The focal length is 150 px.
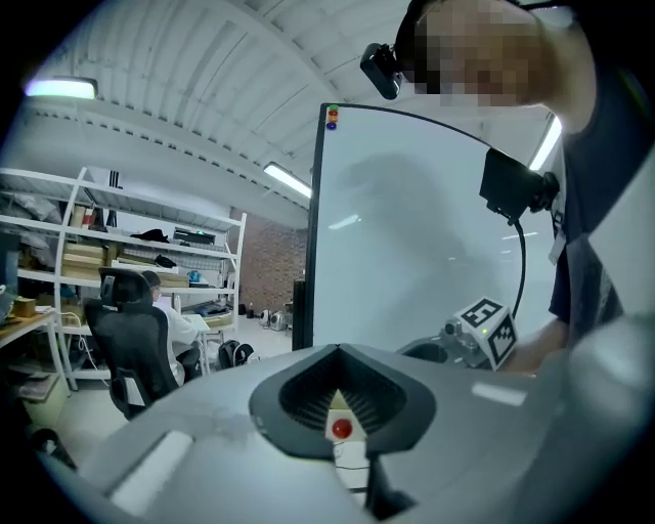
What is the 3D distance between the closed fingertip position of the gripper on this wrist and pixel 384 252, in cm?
22.0

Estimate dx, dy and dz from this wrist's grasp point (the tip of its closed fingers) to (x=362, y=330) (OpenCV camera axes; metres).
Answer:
(0.051, 0.071, 0.166)

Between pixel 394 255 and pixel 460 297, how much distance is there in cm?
18.5

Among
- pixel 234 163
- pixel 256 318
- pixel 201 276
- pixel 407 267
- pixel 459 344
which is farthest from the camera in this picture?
pixel 256 318

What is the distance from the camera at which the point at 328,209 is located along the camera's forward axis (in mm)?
301

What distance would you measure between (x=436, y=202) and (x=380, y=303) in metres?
0.27

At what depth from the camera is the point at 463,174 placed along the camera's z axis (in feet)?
1.03

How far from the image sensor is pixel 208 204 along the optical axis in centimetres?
296.2

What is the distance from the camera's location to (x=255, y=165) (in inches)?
73.65

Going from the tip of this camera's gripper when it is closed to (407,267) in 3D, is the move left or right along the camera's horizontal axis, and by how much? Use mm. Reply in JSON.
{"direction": "right", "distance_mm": 144}

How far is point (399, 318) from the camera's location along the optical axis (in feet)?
0.91

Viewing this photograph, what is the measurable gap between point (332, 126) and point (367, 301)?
43.9 cm

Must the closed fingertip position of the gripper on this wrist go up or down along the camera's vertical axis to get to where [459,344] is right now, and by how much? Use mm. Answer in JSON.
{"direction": "down", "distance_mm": 67}

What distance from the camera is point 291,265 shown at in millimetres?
3338

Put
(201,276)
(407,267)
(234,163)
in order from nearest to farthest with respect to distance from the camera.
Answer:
(407,267), (201,276), (234,163)

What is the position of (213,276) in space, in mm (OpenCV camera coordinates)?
(-1672, 177, 1878)

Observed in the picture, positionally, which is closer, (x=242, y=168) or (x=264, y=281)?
(x=242, y=168)

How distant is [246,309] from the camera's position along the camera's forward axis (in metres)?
3.79

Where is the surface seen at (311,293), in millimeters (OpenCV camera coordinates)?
(-36, 53, 278)

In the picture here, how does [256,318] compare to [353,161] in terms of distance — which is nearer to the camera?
[353,161]

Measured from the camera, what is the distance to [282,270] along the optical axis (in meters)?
3.43

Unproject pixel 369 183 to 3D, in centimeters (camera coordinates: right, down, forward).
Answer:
(8.4, -17.6, 30.9)

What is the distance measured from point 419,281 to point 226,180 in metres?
2.79

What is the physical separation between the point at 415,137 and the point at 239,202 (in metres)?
2.70

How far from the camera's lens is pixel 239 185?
6.991 ft

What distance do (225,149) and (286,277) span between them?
102.87 inches

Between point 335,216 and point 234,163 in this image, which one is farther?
point 234,163
